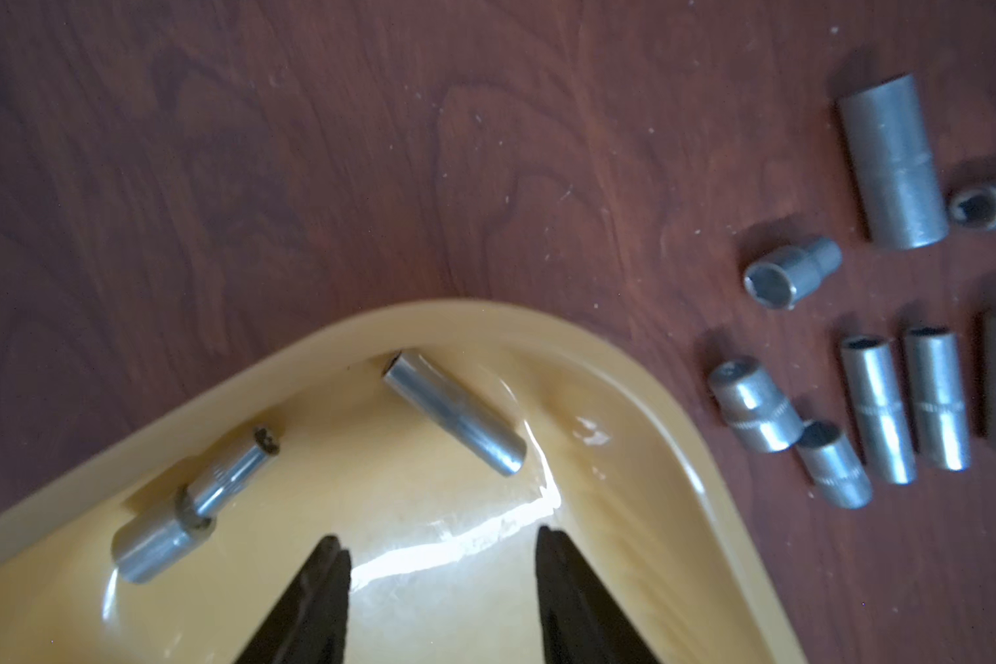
hand lateral shift for the slim socket @ <865, 352> ... Right 0.14m.
the slim socket @ <865, 352> axial distance ahead of gripper ... 0.06m.
